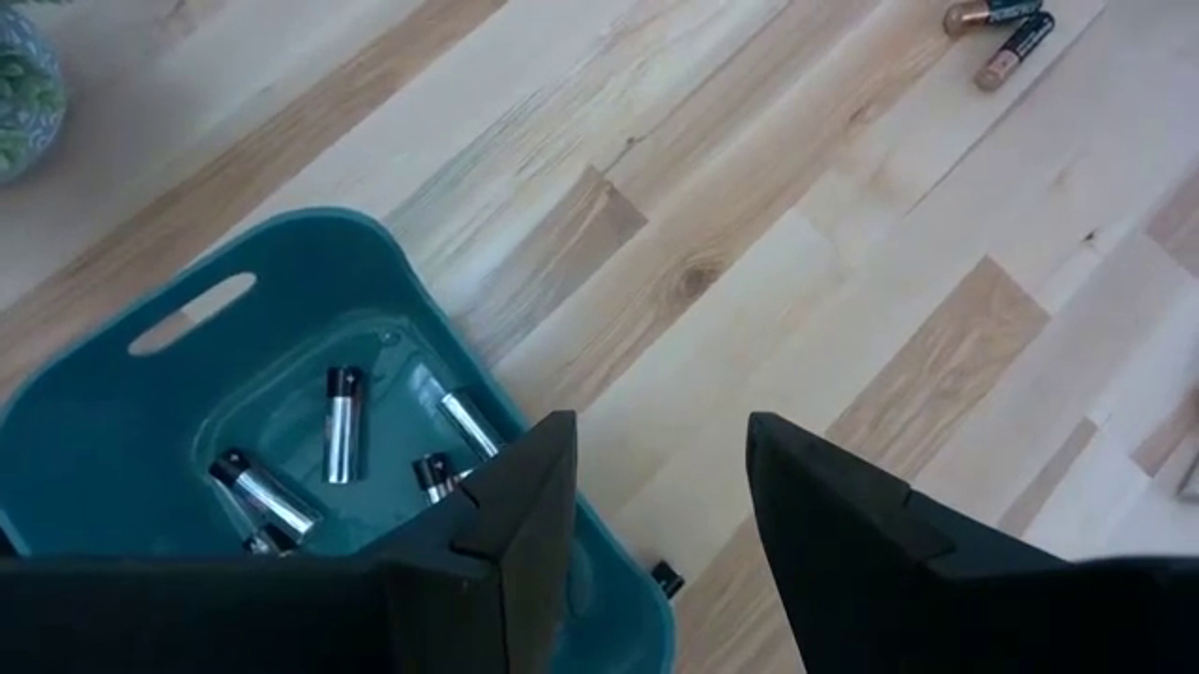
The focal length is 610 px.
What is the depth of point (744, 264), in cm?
29.8
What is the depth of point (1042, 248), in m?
0.312
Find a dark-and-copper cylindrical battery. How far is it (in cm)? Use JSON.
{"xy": [1021, 43], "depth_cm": 31.5}
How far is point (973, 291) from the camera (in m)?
0.305
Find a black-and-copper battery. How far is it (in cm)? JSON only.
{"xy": [343, 380], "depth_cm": 26.8}
